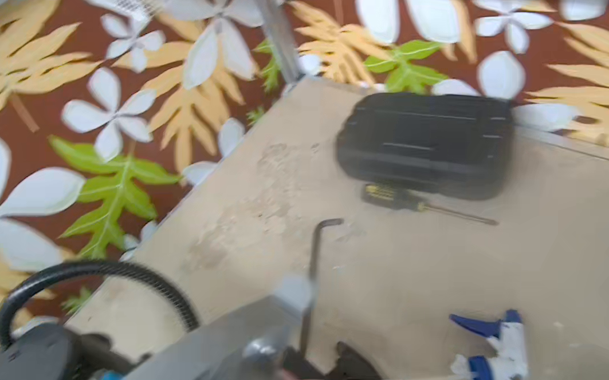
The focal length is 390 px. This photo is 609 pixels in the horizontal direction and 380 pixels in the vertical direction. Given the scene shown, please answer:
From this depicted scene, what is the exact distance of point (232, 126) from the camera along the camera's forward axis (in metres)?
0.866

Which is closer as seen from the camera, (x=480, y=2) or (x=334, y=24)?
(x=480, y=2)

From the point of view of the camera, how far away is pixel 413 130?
55.6cm

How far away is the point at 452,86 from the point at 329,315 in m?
0.411

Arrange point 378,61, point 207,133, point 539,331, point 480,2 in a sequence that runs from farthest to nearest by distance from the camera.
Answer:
point 207,133, point 378,61, point 480,2, point 539,331

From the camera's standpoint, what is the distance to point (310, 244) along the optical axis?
591mm

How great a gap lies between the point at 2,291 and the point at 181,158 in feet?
1.177

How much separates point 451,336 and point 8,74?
0.678 m

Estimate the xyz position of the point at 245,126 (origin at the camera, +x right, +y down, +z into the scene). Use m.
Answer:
(-0.134, -0.137, 0.892)

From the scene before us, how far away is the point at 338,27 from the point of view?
29.04 inches

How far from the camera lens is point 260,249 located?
62.0 centimetres

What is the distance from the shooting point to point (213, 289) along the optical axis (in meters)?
0.607

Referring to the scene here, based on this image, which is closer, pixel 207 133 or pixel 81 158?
pixel 81 158

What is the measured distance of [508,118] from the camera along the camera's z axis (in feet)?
1.681

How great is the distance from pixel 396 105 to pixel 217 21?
39.6cm

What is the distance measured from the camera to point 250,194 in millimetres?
706

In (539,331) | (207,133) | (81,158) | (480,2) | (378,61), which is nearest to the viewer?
(539,331)

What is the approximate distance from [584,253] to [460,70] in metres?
0.313

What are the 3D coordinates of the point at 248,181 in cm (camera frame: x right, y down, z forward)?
(-10.3, -1.6, 73.1)

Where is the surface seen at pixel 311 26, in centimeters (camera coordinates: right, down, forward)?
(1.5, -31.2, 78.9)

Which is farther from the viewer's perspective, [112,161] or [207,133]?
[207,133]

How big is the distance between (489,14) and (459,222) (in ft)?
0.878

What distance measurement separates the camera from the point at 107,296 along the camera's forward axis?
0.683 meters
